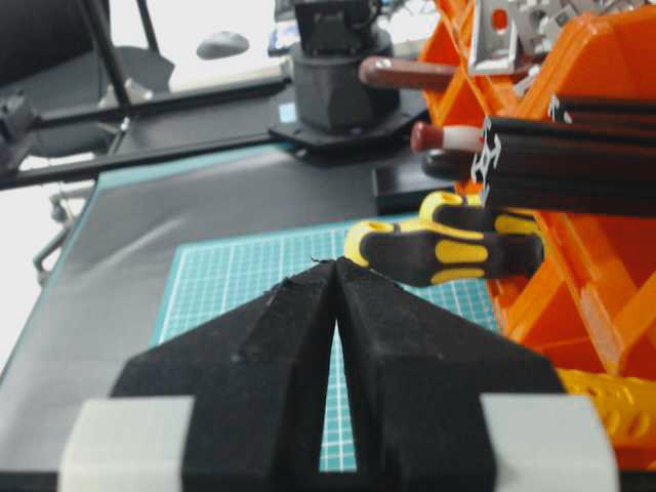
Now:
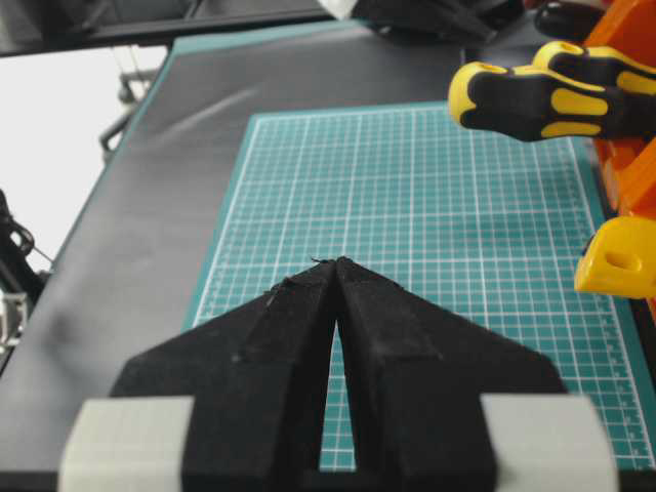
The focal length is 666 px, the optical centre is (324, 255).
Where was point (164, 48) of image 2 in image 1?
[90, 181]
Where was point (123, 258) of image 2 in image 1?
[52, 407]
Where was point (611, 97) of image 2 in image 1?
[488, 245]
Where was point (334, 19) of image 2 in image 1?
[254, 145]
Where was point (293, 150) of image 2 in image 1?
[220, 279]
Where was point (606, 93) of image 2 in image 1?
[484, 240]
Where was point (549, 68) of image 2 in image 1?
[433, 220]
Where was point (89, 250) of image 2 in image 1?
[17, 401]
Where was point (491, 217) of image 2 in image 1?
hidden
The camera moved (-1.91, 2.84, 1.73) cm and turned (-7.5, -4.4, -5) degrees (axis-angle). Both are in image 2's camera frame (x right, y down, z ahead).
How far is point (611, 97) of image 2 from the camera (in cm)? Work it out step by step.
In image 1: (488, 245)
Lens distortion: small
Corrected for the turn = (488, 245) rotated by (7.5, 4.4, 5) degrees = (549, 173)
Shift in y = 173 - 97 = 76 px
Pixels from centre = 173 - 255 = -82 px
Depth = (focal length * move down - pixels from centre * move ahead) / shift = (666 * 2.84 - (-82) * 1.73) / 76 = (1891.44 - (-141.86)) / 76 = 2033.3 / 76 = 26.8 cm
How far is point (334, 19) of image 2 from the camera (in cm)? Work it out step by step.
In image 1: (254, 145)
Lens distortion: small
Corrected for the turn = (254, 145) rotated by (7.5, 4.4, 5) degrees = (318, 50)
Shift in y = 50 - 19 = 31 px
Pixels from centre = 50 - 255 = -205 px
Depth = (focal length * move down - pixels from centre * move ahead) / shift = (666 * 2.84 - (-205) * 1.73) / 31 = (1891.44 - (-354.65)) / 31 = 2246.09 / 31 = 72.5 cm
